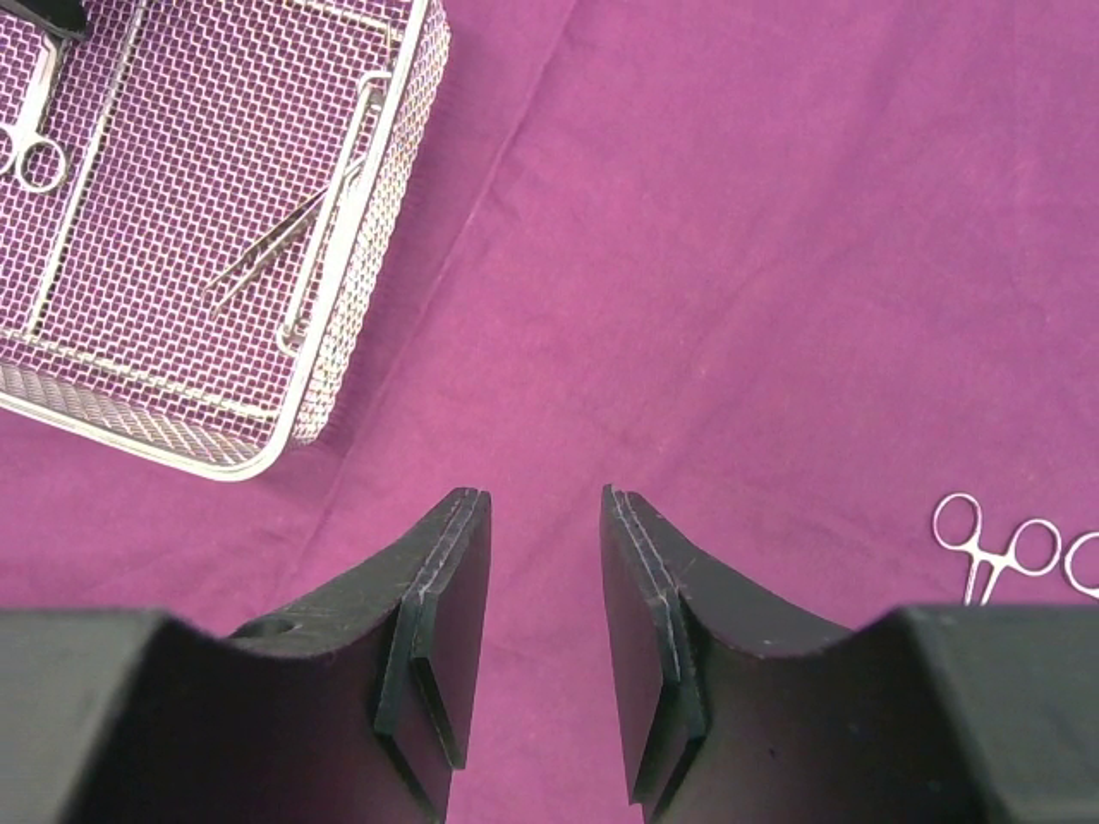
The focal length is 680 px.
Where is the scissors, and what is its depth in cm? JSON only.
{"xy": [36, 146], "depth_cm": 34.8}
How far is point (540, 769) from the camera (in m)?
0.329
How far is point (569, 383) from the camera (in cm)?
33.6
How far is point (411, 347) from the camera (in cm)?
33.9
